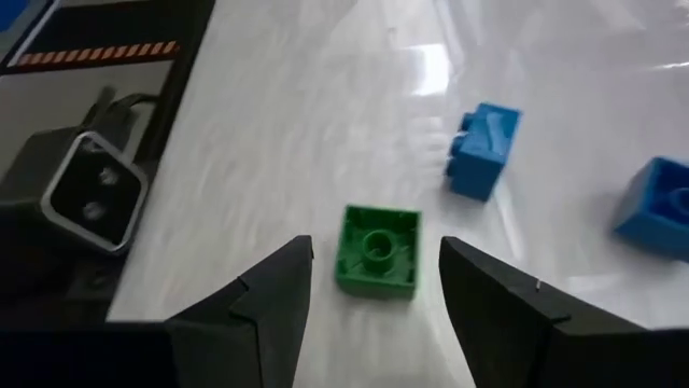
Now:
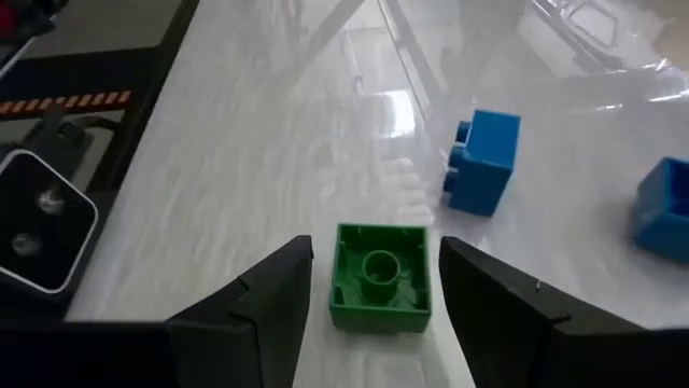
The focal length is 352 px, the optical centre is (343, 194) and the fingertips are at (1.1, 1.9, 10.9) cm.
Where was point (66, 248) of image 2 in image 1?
[122, 214]
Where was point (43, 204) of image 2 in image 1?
[103, 177]
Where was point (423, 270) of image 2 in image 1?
[414, 249]
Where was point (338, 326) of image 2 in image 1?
[341, 289]
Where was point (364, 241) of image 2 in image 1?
[366, 222]
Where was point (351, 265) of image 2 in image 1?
[355, 239]
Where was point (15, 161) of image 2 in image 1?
[81, 144]
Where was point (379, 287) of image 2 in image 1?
[376, 262]
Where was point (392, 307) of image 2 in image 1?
[387, 279]
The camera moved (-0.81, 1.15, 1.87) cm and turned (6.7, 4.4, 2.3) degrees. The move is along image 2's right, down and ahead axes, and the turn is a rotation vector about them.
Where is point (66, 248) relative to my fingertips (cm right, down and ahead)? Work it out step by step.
Same point in image 1: (122, 214)
Lens distortion: small
Corrected for the turn = (122, 214) rotated by (-6.7, -4.4, -2.3) degrees = (80, 268)
Disparity in y = 268 - 248 = 20 px
Pixels from centre = 268 - 194 = 74 px
Depth = (focal length * move down - pixels from centre * move ahead) / disparity = (352 * 1.15 - 74 * 1.87) / 20 = (404.8 - 138.38) / 20 = 266.42 / 20 = 13.3 cm
Right of the camera = (x - centre x) * depth / focal length = (66 - 343) * 13.3 / 352 = -10.5 cm
Down from the camera = (y - centre y) * depth / focal length = (248 - 194) * 13.3 / 352 = 2.0 cm
Offset = (right, down, depth) - fingertips = (-10.5, 2.0, 13.3) - (1.1, 1.9, 10.9) = (-11.6, 0.1, 2.4) cm
Between the fingers? no
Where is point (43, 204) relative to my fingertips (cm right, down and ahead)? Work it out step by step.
Same point in image 1: (103, 177)
Lens distortion: small
Corrected for the turn = (103, 177) rotated by (-6.7, -4.4, -2.3) degrees = (61, 229)
Disparity in y = 229 - 204 = 25 px
Pixels from centre = 229 - 194 = 35 px
Depth = (focal length * move down - pixels from centre * move ahead) / disparity = (352 * 1.15 - 35 * 1.87) / 25 = (404.8 - 65.45) / 25 = 339.35 / 25 = 13.6 cm
Right of the camera = (x - centre x) * depth / focal length = (43 - 343) * 13.6 / 352 = -11.6 cm
Down from the camera = (y - centre y) * depth / focal length = (204 - 194) * 13.6 / 352 = 0.4 cm
Offset = (right, down, depth) - fingertips = (-11.6, 0.4, 13.6) - (1.1, 1.9, 10.9) = (-12.7, -1.5, 2.7) cm
Between the fingers? no
